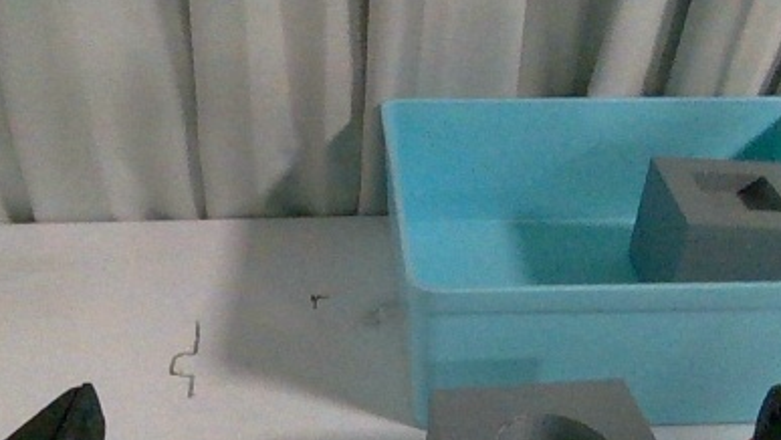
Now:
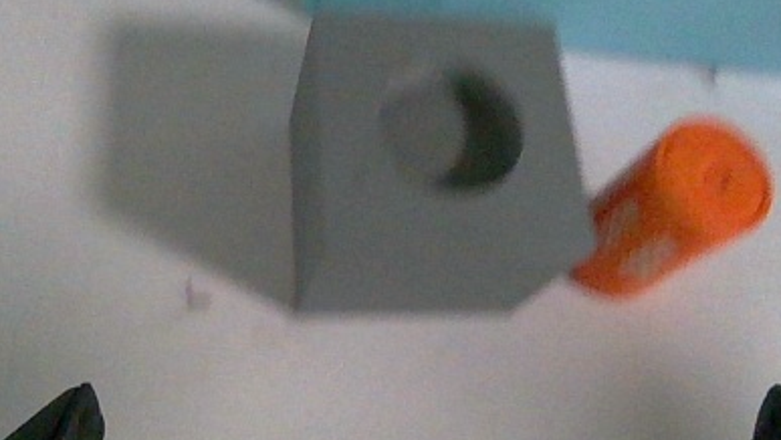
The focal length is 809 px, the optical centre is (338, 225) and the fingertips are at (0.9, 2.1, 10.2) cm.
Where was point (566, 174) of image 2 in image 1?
out of view
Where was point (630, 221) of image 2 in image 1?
out of view
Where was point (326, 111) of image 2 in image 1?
out of view
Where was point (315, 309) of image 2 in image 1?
out of view
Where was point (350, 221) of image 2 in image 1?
out of view
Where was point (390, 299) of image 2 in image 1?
out of view
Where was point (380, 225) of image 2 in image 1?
out of view
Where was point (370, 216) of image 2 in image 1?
out of view
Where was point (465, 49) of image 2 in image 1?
[553, 401]
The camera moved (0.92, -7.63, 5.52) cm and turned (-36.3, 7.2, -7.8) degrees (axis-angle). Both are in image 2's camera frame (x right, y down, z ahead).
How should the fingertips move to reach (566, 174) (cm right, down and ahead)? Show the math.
Match in image 1: out of view, so can't triangulate
Depth by eye ≈ 27.0 cm
Right of the camera = (x - centre x) × depth / focal length = (566 - 338) × 27.0 / 809 = 7.6 cm
Down from the camera = (y - centre y) × depth / focal length = (174 - 225) × 27.0 / 809 = -1.7 cm
Offset = (right, down, depth) - fingertips = (7.6, -1.7, 27.0) - (0.9, 2.1, 10.2) = (6.7, -3.8, 16.8) cm
Between the fingers? no
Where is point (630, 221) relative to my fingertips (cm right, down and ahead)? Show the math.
Match in image 1: out of view, so can't triangulate
Depth by eye ≈ 29.7 cm
Right of the camera = (x - centre x) × depth / focal length = (630 - 338) × 29.7 / 809 = 10.7 cm
Down from the camera = (y - centre y) × depth / focal length = (221 - 225) × 29.7 / 809 = -0.1 cm
Offset = (right, down, depth) - fingertips = (10.7, -0.1, 29.7) - (0.9, 2.1, 10.2) = (9.8, -2.2, 19.5) cm
Between the fingers? no
